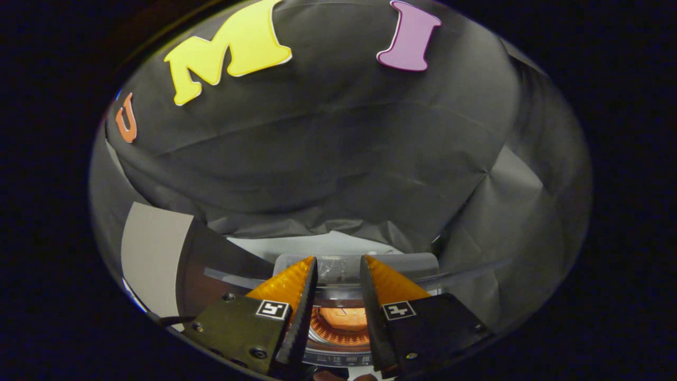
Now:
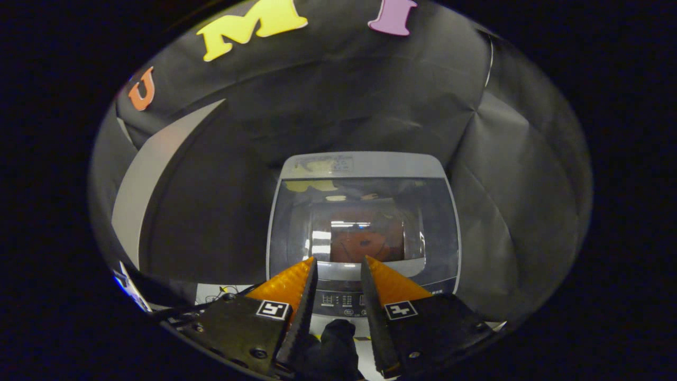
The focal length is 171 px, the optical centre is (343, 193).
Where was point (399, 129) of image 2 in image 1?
[395, 185]
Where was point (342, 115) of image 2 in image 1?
[338, 174]
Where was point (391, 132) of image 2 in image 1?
[387, 188]
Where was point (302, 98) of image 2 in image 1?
[296, 157]
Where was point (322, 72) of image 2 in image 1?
[316, 131]
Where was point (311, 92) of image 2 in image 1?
[305, 152]
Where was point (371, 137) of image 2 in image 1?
[366, 193]
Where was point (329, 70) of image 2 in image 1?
[323, 128]
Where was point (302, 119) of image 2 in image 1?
[297, 177]
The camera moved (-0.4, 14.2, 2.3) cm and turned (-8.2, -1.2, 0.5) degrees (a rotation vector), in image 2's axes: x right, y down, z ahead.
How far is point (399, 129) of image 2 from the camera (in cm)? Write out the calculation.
In image 1: (395, 185)
Lens distortion: too large to triangulate
Depth by eye ≈ 52.6 cm
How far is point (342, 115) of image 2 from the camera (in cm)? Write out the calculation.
In image 1: (338, 174)
Lens distortion: too large to triangulate
Depth by eye ≈ 48.7 cm
